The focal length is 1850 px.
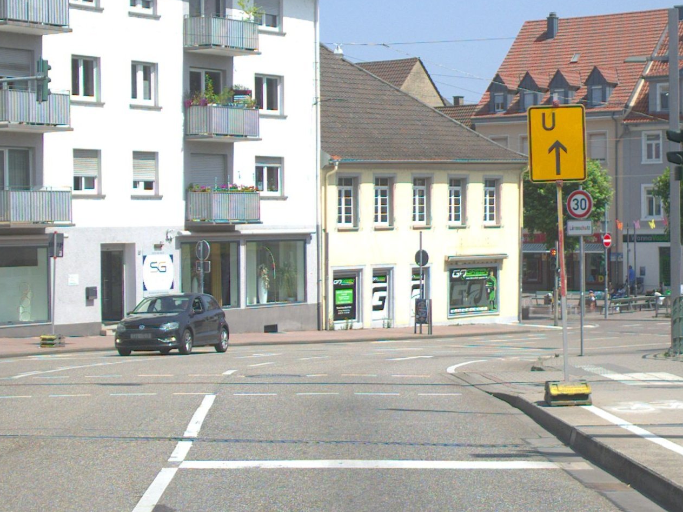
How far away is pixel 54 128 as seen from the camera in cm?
5372

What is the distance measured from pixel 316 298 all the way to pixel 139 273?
31.5 ft

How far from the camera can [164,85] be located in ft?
194

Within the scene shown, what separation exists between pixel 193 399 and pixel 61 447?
4.96 metres

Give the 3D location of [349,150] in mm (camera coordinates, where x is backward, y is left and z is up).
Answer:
(-66986, -287, 3802)

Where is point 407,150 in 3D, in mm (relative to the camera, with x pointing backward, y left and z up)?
(-69415, -2464, 3931)

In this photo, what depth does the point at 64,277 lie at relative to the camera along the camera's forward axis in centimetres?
5472

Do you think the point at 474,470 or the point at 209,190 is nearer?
the point at 474,470

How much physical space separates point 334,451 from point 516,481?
7.88ft

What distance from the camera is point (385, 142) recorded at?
69.7 meters

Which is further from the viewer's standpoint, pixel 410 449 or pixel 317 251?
pixel 317 251

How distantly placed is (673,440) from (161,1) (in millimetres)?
45844

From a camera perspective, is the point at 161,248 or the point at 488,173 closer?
the point at 161,248

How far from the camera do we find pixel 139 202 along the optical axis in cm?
5745

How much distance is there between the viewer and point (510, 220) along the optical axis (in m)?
75.2

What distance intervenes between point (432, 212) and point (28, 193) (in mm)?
22746

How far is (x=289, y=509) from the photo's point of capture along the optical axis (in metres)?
11.6

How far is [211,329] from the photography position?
42502 millimetres

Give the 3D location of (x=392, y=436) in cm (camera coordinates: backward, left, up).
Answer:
(-1660, -45, -161)

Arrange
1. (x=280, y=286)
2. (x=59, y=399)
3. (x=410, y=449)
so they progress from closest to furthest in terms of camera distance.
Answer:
(x=410, y=449), (x=59, y=399), (x=280, y=286)

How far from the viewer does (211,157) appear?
60643 millimetres

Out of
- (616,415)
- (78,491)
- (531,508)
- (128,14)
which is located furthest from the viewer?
(128,14)

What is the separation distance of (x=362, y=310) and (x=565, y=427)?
51.1 metres
